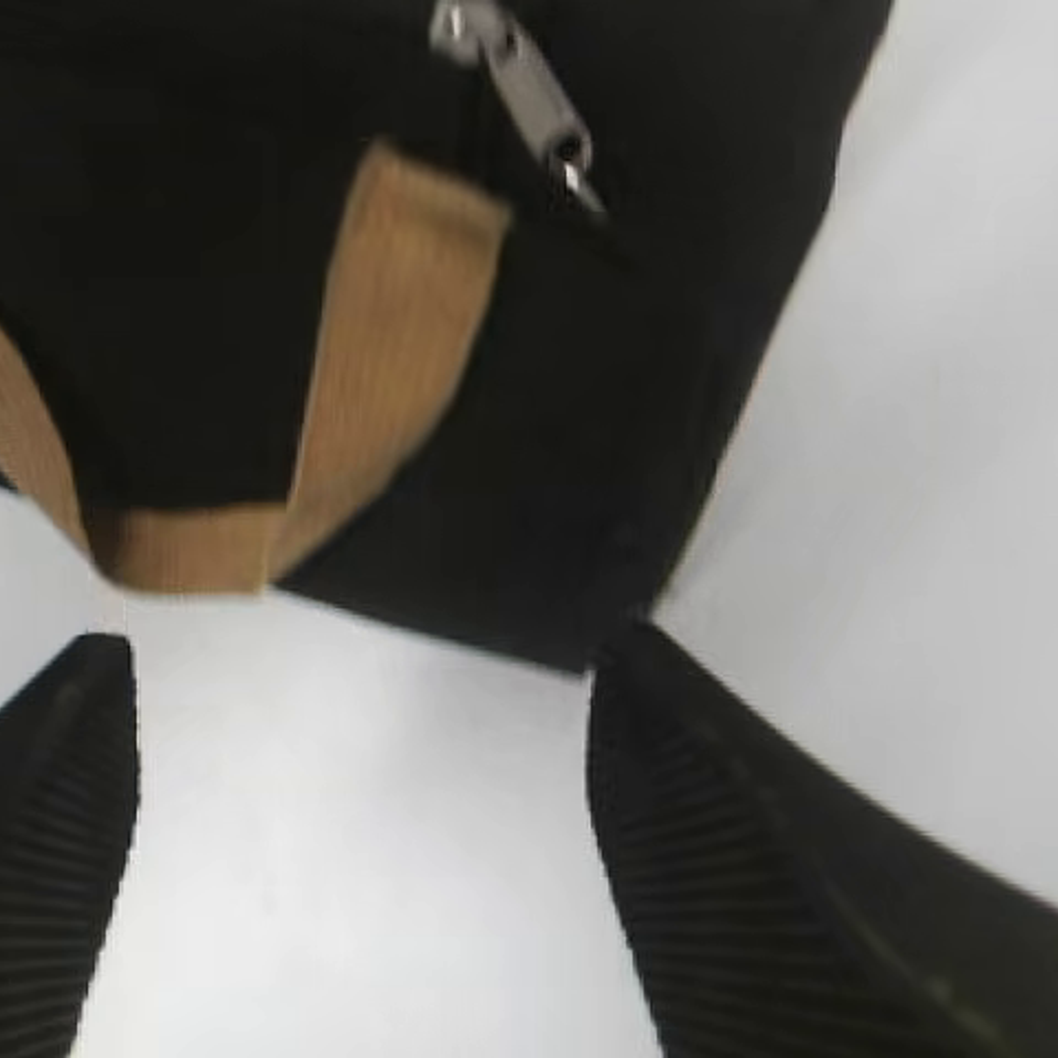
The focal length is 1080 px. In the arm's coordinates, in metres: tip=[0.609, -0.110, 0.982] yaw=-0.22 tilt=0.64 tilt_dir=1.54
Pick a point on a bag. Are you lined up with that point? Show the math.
Bag: pixel (635, 331)
Going straight down, the gripper lands at: (443, 709)
Offset right in the image ≈ 0.050 m
Offset up in the image ≈ 0.088 m
Image right, in the arm's axes = (cos(yaw), sin(yaw)) = (cos(-0.22), sin(-0.22)) = (0.976, -0.218)
Image up, in the arm's axes = (-sin(yaw), cos(yaw)) = (0.218, 0.976)
Move = offset right · image right + offset up · image up = 0.050 · (0.976, -0.218) + 0.088 · (0.218, 0.976) = (0.068, 0.075) m
Target = tip + move = (0.609, -0.110) + (0.068, 0.075) = (0.677, -0.035) m
Distance to move = √(0.068² + 0.075²) = 0.101 m
Lined up (within 0.02 m)? 0.101 ≥ 0.02, so no
